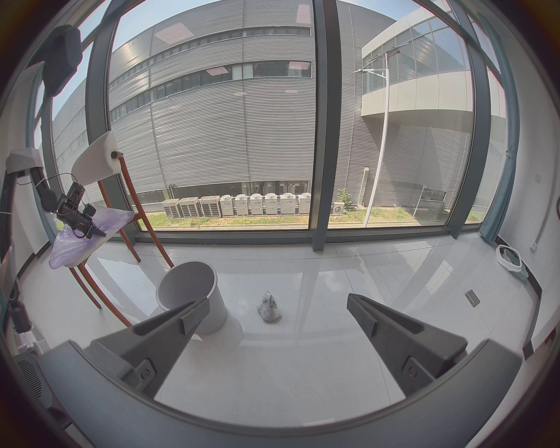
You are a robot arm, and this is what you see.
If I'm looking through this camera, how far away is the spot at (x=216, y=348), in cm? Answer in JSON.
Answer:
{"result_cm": 45.1}
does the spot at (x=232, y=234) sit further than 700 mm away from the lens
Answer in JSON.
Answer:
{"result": true}
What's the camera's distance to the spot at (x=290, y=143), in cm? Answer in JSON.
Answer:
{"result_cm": 75.8}
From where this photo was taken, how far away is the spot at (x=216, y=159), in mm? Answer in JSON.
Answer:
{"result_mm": 796}
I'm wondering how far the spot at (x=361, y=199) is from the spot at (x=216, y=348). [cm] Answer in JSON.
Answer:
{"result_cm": 112.0}
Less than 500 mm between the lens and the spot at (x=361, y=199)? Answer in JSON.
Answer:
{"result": false}
